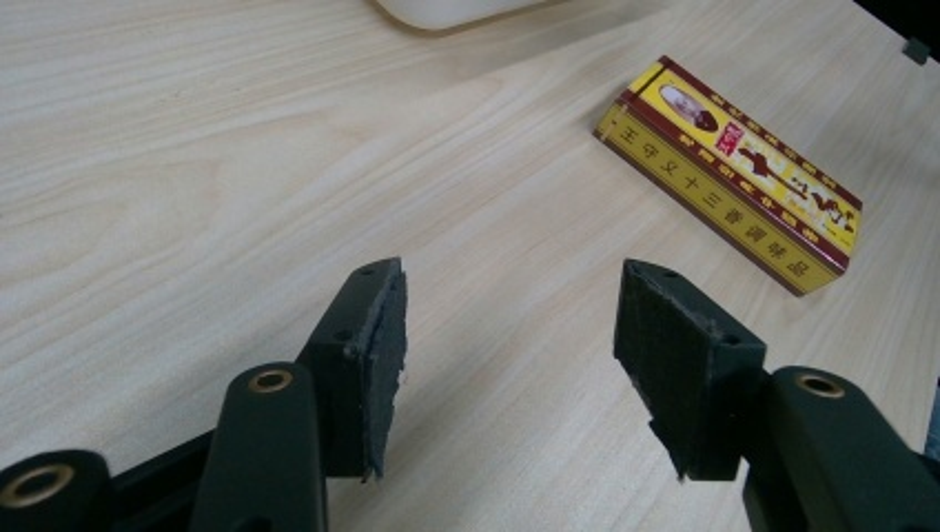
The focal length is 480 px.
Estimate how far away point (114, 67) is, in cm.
16.6
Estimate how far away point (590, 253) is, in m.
0.191
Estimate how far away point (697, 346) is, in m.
0.074
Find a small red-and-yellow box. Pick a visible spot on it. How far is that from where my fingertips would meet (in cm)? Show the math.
Where the fingertips would meet: pixel (511, 298), depth: about 11.4 cm
Small red-and-yellow box: pixel (774, 205), depth: about 20.3 cm
Ahead = object depth - fingertip depth = 20.3 - 11.4 = 8.9 cm
Right of the fingertips: about 12.0 cm
Down from the fingertips: about -3.4 cm
Distance = sqrt(ahead^2 + right^2 + down^2) = sqrt(8.9^2 + 12.0^2 + (-3.4)^2) = 15.3 cm
